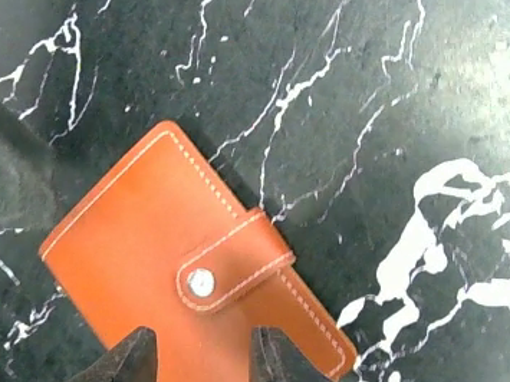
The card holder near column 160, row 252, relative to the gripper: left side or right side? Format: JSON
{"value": "left"}

